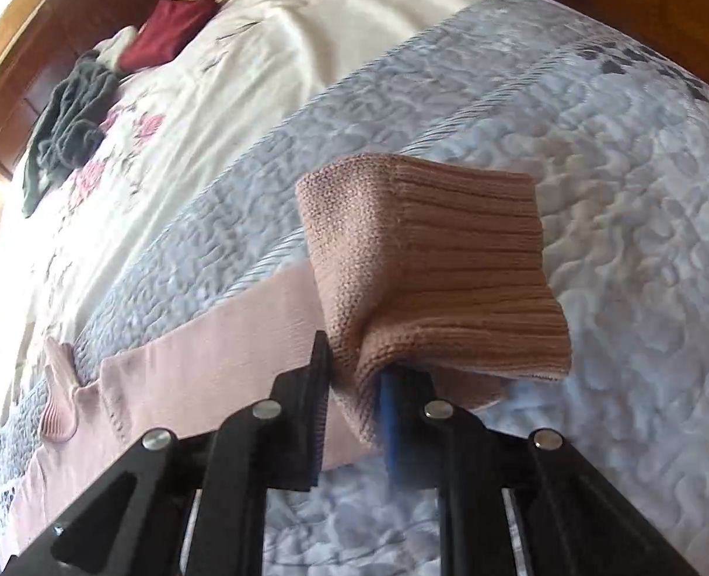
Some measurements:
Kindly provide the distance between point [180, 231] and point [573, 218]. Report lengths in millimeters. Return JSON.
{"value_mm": 362}
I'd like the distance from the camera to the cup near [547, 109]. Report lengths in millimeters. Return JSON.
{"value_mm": null}
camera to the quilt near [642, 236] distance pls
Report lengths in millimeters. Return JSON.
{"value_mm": 149}
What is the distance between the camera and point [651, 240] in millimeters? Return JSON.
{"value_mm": 146}
